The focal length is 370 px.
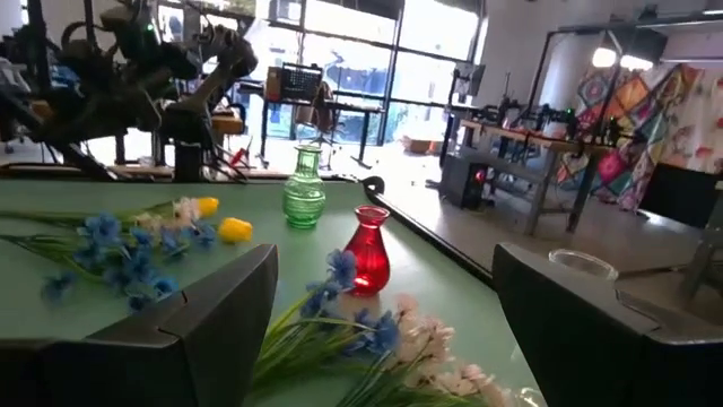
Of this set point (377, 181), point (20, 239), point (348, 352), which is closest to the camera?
point (348, 352)

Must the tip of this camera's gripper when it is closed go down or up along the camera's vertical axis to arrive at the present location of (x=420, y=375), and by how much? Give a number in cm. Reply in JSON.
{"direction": "down", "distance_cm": 12.6}

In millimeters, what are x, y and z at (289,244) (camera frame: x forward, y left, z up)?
(553, 105, -66)

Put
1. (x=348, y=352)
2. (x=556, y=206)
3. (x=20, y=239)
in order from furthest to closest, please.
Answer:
(x=556, y=206) → (x=20, y=239) → (x=348, y=352)

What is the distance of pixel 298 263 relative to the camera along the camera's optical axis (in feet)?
1.64

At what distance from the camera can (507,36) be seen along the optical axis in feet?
14.53

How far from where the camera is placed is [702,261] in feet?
8.03

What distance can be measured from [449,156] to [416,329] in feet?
11.90

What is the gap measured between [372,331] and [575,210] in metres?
3.70

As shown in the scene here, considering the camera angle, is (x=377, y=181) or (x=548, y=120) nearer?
(x=377, y=181)

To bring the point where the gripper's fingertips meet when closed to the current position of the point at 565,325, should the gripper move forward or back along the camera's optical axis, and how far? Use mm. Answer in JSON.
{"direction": "back", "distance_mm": 33}

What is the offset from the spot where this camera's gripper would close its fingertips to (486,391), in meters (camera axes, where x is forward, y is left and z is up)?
(0.207, -0.099, -0.147)

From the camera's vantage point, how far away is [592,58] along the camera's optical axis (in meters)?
3.94

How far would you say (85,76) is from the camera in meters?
0.49

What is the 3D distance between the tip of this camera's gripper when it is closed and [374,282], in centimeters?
34.5

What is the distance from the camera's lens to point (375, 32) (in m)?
4.33

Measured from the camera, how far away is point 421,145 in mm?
4780

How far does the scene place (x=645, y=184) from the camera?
3.98m

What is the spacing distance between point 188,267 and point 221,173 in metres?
0.34

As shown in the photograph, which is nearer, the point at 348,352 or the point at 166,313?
the point at 166,313

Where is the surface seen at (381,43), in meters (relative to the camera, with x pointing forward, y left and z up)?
(4.388, -0.257, 1.870)

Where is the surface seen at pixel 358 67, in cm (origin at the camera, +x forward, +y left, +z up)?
(437.7, 1.3, 158.0)

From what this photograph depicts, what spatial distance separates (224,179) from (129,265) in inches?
15.28

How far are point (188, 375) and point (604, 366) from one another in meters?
0.07

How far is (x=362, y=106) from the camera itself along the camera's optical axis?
4.46 metres

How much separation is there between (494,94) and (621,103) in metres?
1.34

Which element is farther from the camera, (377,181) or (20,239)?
(377,181)
